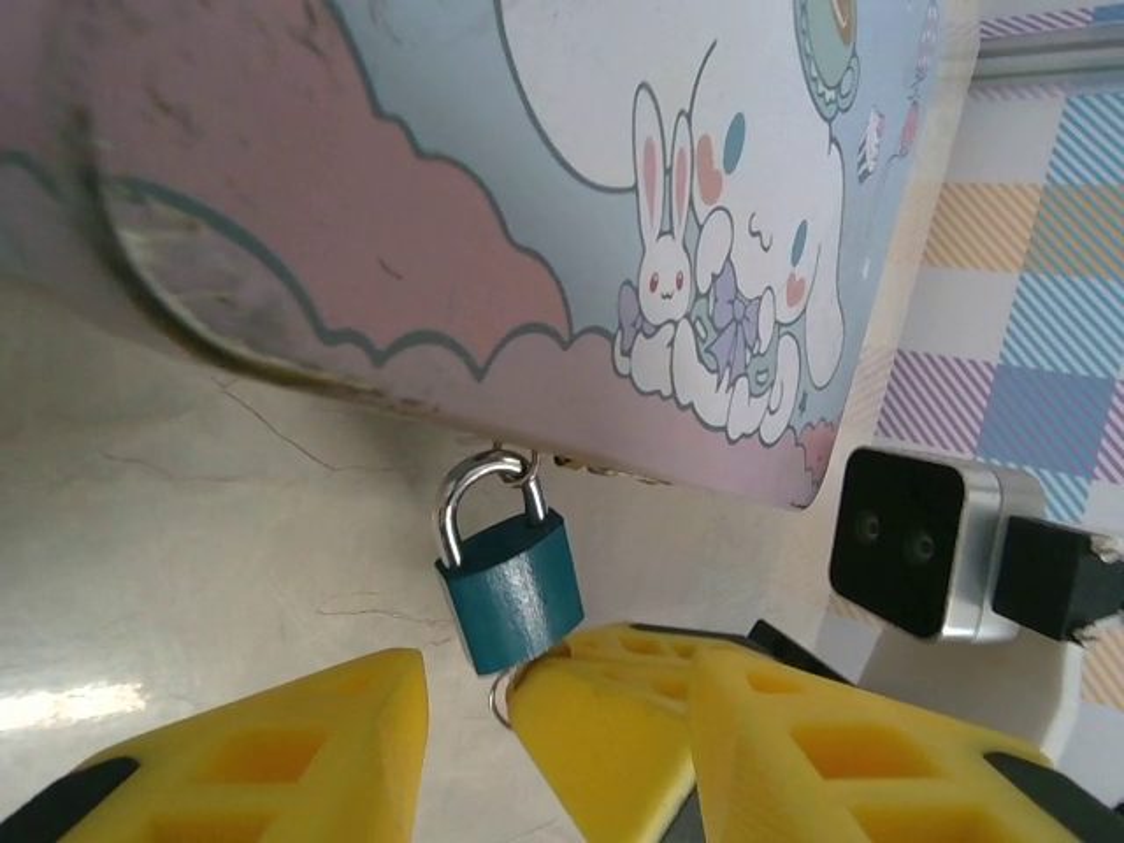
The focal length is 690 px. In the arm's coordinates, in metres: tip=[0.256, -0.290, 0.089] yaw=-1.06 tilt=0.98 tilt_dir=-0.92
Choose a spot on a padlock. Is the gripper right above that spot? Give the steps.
Padlock: pixel (513, 596)
Going straight down, the gripper lands at: (246, 542)
Error right in the image ≈ 0.020 m
Error up in the image ≈ -0.004 m
Image right, in the arm's axes = (cos(yaw), sin(yaw)) = (cos(-1.06), sin(-1.06)) = (0.489, -0.872)
Image up, in the arm's axes = (-sin(yaw), cos(yaw)) = (0.872, 0.489)
Move = error right * image right + error up * image up = 0.020 * (0.489, -0.872) + (-0.004) * (0.872, 0.489) = (0.006, -0.019) m
Target = tip + move = (0.256, -0.290) + (0.006, -0.019) = (0.262, -0.309) m
Length of the move = sqrt(0.006^2 + (-0.019)^2) = 0.01992 m
Lined up (within 0.02 m)? 0.01992 < 0.02, so yes
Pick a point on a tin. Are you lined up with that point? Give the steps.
Tin: pixel (529, 195)
Going straight down, the gripper lands at: (246, 542)
Error right in the image ≈ -0.010 m (measured parallel to the ground, though from here the point appears right of the landing spot)
Error up in the image ≈ 0.063 m
Image right, in the arm's axes = (cos(yaw), sin(yaw)) = (cos(-1.06), sin(-1.06)) = (0.489, -0.872)
Image up, in the arm's axes = (-sin(yaw), cos(yaw)) = (0.872, 0.489)
Move = error right * image right + error up * image up = -0.010 * (0.489, -0.872) + 0.063 * (0.872, 0.489) = (0.050, 0.040) m
Target = tip + move = (0.256, -0.290) + (0.050, 0.040) = (0.306, -0.250) m
Length of the move = sqrt(0.050^2 + 0.040^2) = 0.064 m
Lined up (within 0.02 m)? 0.064 >= 0.02, so no
